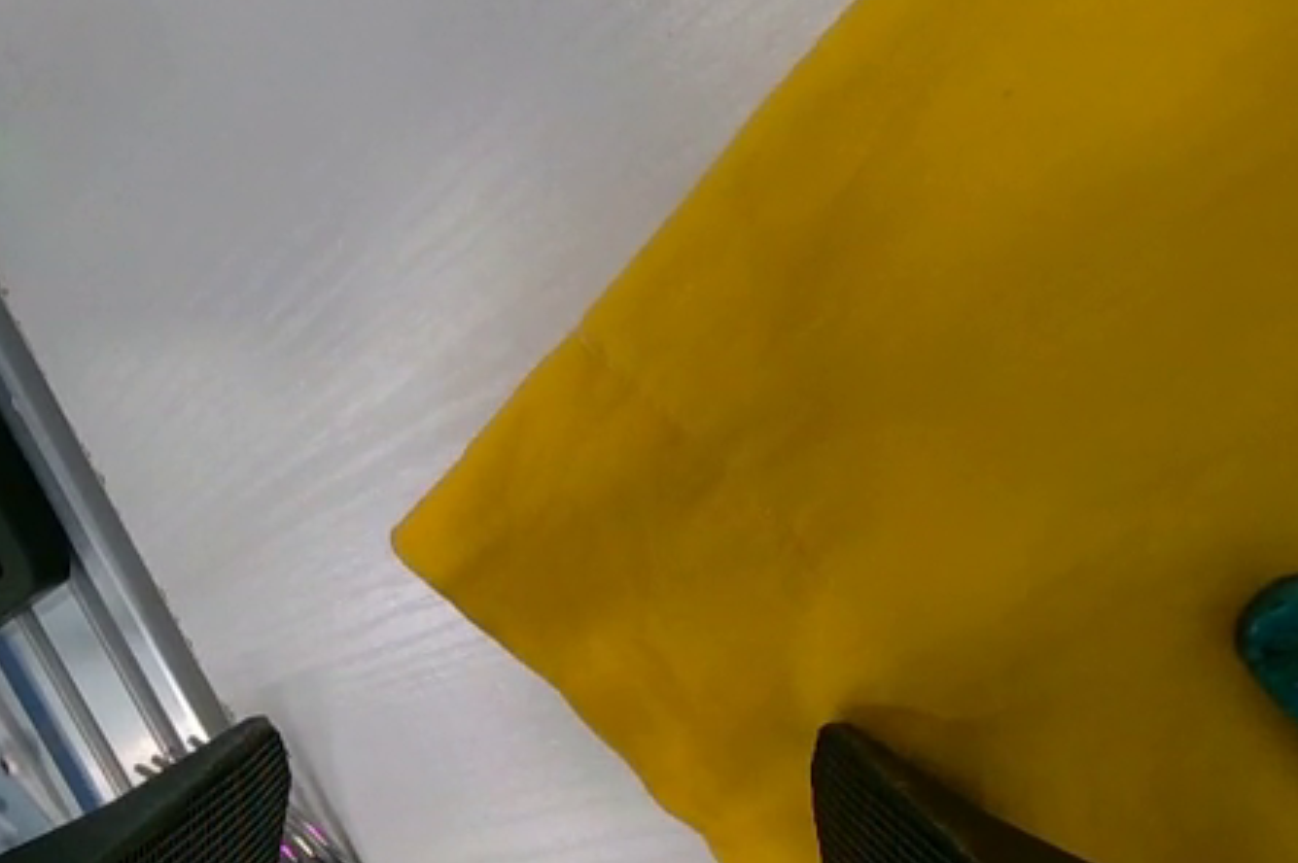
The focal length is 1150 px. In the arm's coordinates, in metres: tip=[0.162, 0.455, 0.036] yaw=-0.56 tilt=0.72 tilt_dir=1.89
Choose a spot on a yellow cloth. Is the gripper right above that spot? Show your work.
Yellow cloth: at (1069, 322)
Spot straight below the gripper: (596, 696)
Gap right in the image: about 0.052 m
Gap up in the image: about 0.058 m
Image right, in the arm's axes = (cos(yaw), sin(yaw)) = (cos(-0.56), sin(-0.56)) = (0.847, -0.531)
Image up, in the arm's axes = (-sin(yaw), cos(yaw)) = (0.531, 0.847)
Move = gap right * image right + gap up * image up = 0.052 * (0.847, -0.531) + 0.058 * (0.531, 0.847) = (0.075, 0.022) m
New position = tip + move = (0.162, 0.455) + (0.075, 0.022) = (0.237, 0.477) m
Distance to move = sqrt(0.075^2 + 0.022^2) = 0.078 m
Lined up (within 0.02 m)? 0.078 >= 0.02, so no
